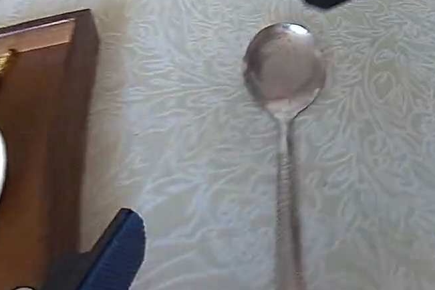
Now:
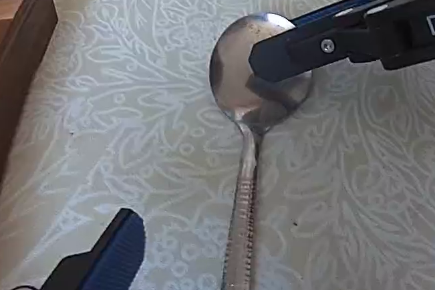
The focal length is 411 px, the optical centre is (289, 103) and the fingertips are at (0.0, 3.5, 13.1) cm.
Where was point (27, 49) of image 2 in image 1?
[82, 68]
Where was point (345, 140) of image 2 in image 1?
[356, 118]
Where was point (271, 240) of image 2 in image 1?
[309, 197]
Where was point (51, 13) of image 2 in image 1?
[95, 35]
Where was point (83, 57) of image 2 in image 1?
[131, 71]
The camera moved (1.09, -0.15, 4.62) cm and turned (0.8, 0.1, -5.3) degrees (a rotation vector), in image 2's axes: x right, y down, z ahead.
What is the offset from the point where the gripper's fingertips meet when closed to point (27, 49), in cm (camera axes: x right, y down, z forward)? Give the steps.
In image 1: (82, 68)
Lens distortion: too large to triangulate
Estimated depth ≈ 17.0 cm
Right of the camera ≈ -12.8 cm
Down from the camera ≈ -2.7 cm
From the fingertips = (right, down, depth) - fingertips = (-12.8, -2.7, 17.0) - (0.0, 3.5, 13.1) = (-12.8, -6.2, 3.9) cm
Between the fingers? no
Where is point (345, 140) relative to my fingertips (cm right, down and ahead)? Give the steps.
In image 1: (356, 118)
Lens distortion: too large to triangulate
Estimated depth ≈ 16.9 cm
Right of the camera = (x - centre x) * depth / focal length = (345 - 289) * 16.9 / 411 = 2.3 cm
Down from the camera = (y - centre y) * depth / focal length = (140 - 103) * 16.9 / 411 = 1.5 cm
From the fingertips = (right, down, depth) - fingertips = (2.3, 1.5, 16.9) - (0.0, 3.5, 13.1) = (2.3, -2.0, 3.8) cm
Between the fingers? no
